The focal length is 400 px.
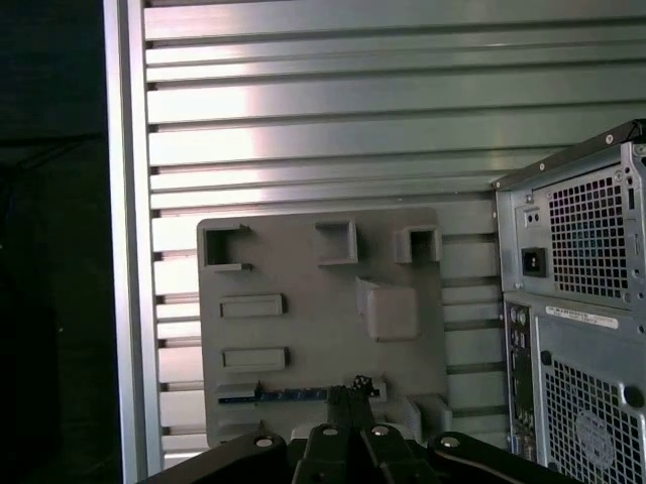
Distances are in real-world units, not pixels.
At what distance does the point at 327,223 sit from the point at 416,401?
0.584 feet

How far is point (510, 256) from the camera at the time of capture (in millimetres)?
357

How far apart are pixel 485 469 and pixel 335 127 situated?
32.3 centimetres

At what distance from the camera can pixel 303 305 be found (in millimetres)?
359

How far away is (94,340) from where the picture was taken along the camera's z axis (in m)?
1.164

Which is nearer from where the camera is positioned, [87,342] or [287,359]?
[287,359]

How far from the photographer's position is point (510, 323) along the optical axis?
35.2 centimetres

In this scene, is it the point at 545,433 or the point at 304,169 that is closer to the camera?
the point at 545,433

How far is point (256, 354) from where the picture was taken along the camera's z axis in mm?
348

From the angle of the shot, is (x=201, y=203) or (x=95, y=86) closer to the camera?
(x=201, y=203)

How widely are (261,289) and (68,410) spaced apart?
113.9cm

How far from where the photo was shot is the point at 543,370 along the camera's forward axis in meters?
0.296

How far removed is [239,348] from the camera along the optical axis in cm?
35.5

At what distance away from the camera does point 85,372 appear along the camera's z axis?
116.0 cm

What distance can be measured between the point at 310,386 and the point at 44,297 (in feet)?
3.767

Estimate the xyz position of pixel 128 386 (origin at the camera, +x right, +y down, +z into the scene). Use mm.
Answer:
(-176, 127, 363)

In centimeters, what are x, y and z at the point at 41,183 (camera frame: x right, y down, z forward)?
(-83.8, -19.3, 118.5)

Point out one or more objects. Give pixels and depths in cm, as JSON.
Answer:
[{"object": "computer case", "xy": [575, 333], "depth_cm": 25.7}, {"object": "slatted metal table", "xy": [302, 131], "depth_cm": 37.1}, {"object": "grey plastic tray", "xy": [302, 333], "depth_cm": 35.7}]
